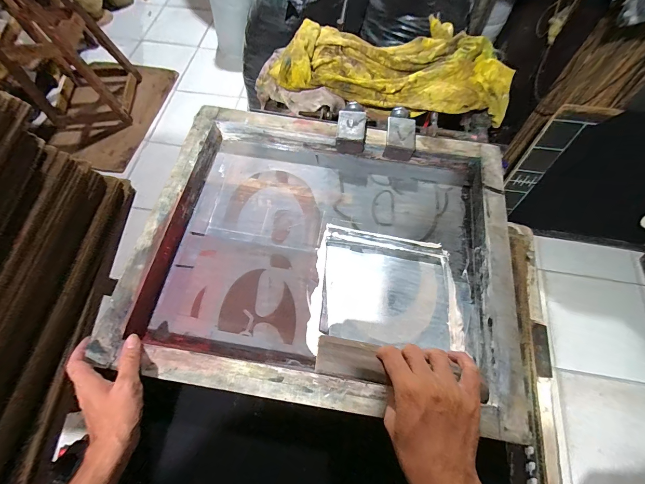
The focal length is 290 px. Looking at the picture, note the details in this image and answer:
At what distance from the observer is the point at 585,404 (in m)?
1.053

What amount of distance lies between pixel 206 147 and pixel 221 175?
56mm

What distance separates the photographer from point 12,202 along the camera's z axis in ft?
1.540

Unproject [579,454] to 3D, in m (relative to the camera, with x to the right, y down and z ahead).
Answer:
(0.878, 0.727, 0.991)

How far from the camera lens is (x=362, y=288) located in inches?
18.57

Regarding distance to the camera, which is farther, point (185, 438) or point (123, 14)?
point (123, 14)

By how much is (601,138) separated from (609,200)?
322 millimetres

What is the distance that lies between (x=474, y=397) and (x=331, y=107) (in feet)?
1.764

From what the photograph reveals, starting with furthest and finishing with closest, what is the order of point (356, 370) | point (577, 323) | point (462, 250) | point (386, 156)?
point (577, 323) → point (386, 156) → point (462, 250) → point (356, 370)

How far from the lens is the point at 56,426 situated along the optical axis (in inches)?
21.32

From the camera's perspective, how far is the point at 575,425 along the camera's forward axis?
1.037 m

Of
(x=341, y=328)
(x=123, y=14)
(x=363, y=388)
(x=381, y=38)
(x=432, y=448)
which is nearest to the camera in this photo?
(x=432, y=448)

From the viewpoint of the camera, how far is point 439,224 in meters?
0.515

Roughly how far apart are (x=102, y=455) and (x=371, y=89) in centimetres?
68.6

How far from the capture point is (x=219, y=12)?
152.4cm

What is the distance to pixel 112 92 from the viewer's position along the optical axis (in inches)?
58.88

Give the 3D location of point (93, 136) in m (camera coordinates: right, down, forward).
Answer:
(-1.186, -0.548, 1.501)

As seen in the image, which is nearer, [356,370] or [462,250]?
[356,370]

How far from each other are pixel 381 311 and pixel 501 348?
0.168m

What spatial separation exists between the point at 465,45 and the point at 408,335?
0.553m

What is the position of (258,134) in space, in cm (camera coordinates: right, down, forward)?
(-12.4, -20.8, 56.2)

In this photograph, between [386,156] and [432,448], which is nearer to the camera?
[432,448]

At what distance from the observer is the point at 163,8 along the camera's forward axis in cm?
187.4
